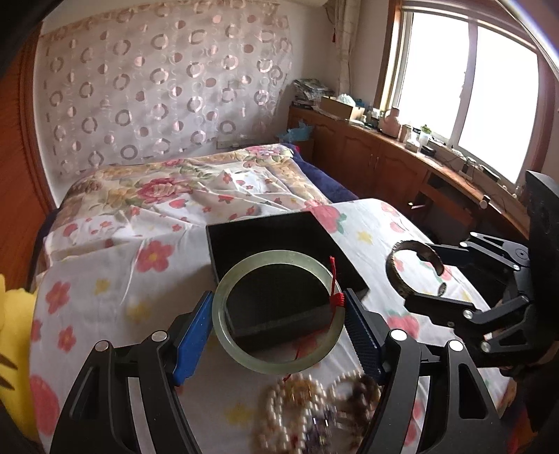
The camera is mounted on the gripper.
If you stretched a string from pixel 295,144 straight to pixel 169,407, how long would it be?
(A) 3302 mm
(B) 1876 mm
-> B
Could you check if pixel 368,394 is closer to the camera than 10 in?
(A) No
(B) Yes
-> B
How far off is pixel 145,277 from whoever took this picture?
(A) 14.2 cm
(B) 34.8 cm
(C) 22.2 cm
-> C
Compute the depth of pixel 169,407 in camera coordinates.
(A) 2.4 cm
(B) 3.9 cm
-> B
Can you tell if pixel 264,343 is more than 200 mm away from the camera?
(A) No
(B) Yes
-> A
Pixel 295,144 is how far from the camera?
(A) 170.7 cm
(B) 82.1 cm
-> A
